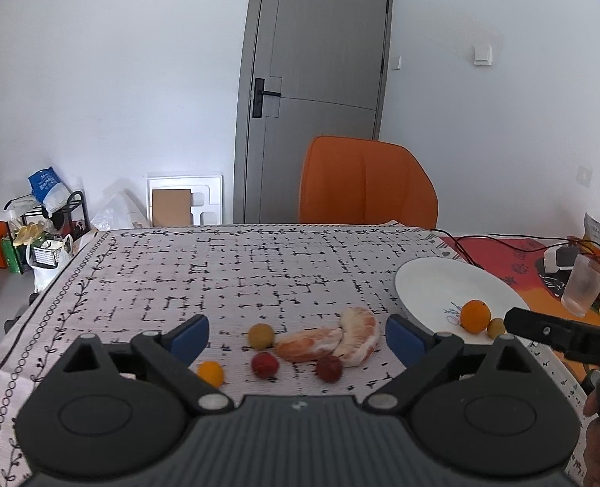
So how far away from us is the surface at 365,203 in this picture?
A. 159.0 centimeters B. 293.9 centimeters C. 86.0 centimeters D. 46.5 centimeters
C. 86.0 centimeters
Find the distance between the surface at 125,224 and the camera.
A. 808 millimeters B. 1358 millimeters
B. 1358 millimeters
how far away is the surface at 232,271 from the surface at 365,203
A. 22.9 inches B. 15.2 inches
A. 22.9 inches
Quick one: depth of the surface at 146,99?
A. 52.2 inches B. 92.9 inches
A. 52.2 inches
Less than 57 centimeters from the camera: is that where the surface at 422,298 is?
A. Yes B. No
A. Yes
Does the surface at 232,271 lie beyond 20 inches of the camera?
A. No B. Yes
A. No
